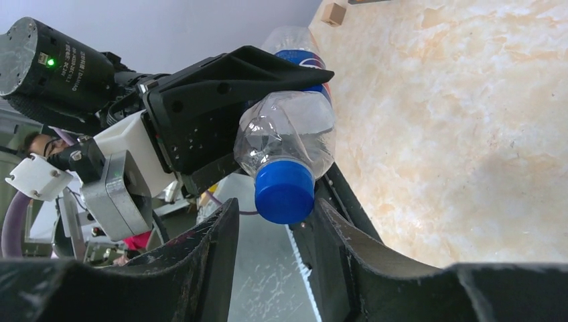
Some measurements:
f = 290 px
From the tips of the fingers, how far is it to the dark blue cap? In millimeters, please. Leave out the unit. 16
